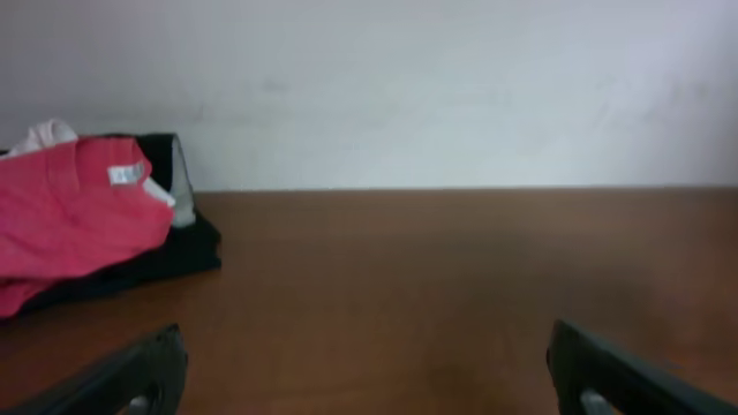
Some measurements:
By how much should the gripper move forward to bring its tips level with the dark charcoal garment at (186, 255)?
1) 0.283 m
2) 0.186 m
1) 0.283 m
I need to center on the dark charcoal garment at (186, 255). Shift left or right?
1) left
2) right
1) left
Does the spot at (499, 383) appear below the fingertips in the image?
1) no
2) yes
2) yes
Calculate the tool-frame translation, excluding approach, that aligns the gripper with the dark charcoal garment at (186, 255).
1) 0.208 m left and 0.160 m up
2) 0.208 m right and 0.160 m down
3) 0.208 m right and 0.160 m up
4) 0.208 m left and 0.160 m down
4) 0.208 m left and 0.160 m down
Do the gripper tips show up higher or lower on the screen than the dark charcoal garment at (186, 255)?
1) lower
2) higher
1) lower
